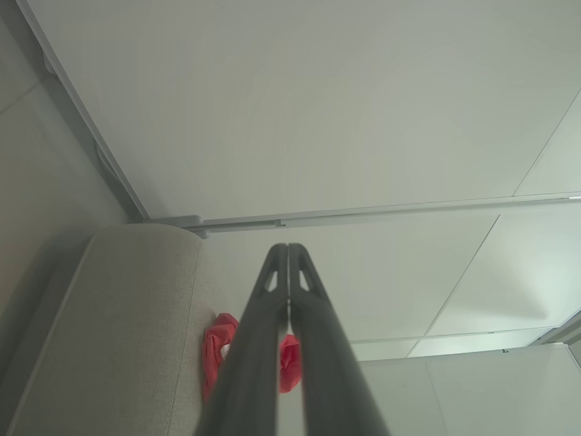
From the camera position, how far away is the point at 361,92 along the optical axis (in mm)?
668

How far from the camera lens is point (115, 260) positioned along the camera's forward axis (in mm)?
545

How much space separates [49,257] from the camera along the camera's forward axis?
639 mm

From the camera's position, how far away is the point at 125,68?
0.603 meters

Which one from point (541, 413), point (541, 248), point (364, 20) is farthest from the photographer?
point (541, 413)

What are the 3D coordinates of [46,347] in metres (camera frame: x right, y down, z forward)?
(-0.370, 0.196, 0.428)

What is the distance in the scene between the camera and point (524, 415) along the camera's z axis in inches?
52.88

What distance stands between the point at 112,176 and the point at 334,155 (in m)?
0.598

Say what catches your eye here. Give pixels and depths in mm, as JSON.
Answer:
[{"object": "seat", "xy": [134, 314], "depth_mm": 472}, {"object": "clothing", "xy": [214, 353], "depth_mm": 482}]

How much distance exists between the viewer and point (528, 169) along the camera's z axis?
83.6cm

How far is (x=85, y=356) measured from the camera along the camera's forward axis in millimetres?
418

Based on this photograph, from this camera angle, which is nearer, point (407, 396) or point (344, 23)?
point (344, 23)

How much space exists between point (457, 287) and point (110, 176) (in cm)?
132.9

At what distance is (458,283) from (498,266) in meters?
0.162

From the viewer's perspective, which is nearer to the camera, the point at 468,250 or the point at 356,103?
the point at 356,103

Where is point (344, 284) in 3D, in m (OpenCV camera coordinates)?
(0.225, 0.274, 1.209)

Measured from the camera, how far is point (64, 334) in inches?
17.37

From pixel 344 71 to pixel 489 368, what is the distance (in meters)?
1.744
